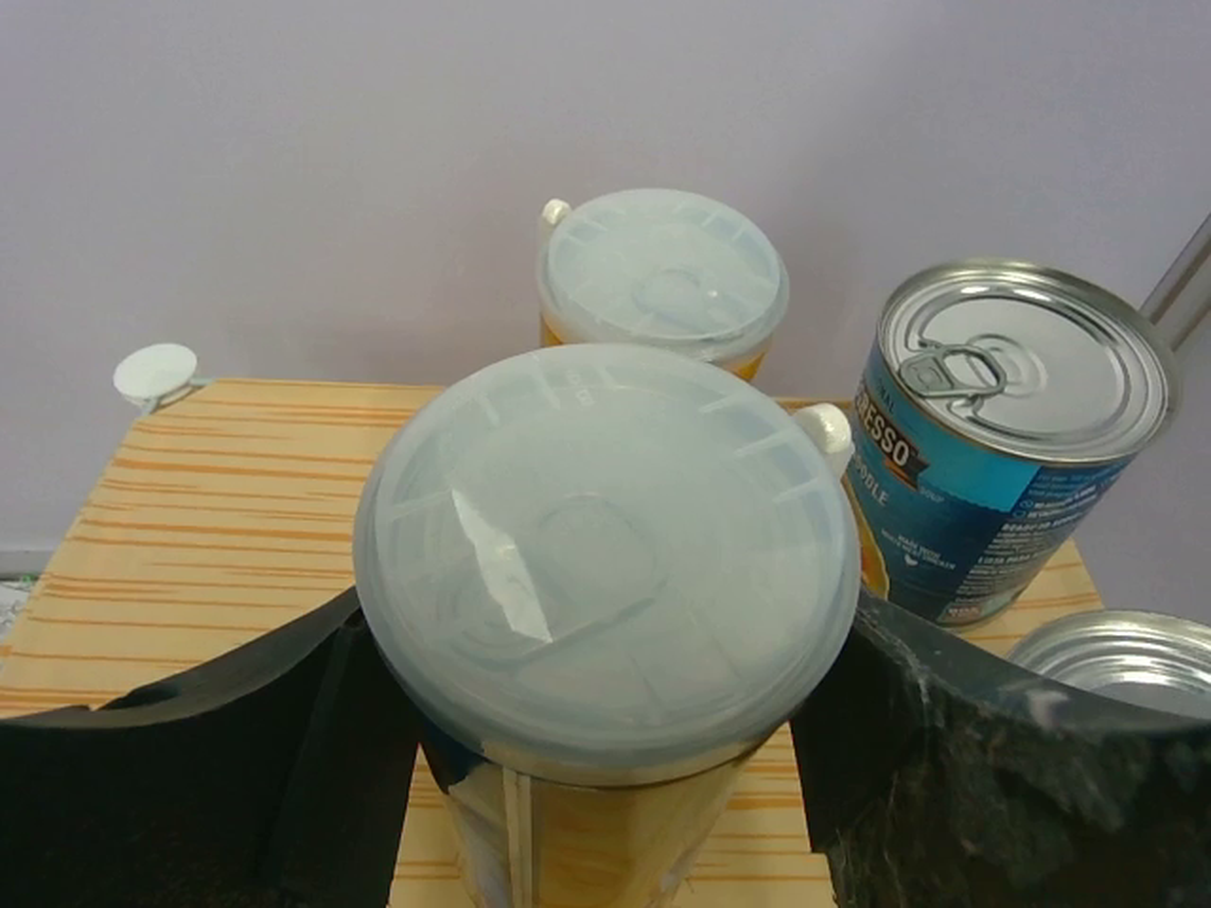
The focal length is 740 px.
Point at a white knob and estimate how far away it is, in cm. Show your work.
Pixel: (157, 369)
Edge pixels: (121, 393), (191, 352)
Size in pixels = √((191 − 121)² + (393 − 352)²) = 81 px
Physical size ≈ 3.5 cm
Depth = focal length × physical size / size in pixels = 740 × 3.5 / 81 = 32.0 cm
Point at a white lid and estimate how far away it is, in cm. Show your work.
Pixel: (670, 269)
Edge pixels: (542, 253), (785, 290)
Size in pixels = √((785 − 542)² + (290 − 253)²) = 246 px
Physical size ≈ 6.4 cm
Depth = focal length × physical size / size in pixels = 740 × 6.4 / 246 = 19.3 cm
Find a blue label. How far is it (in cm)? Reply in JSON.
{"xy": [960, 521], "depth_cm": 22.6}
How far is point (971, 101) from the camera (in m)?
0.39
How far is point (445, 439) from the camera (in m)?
0.10
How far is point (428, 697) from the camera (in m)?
0.08
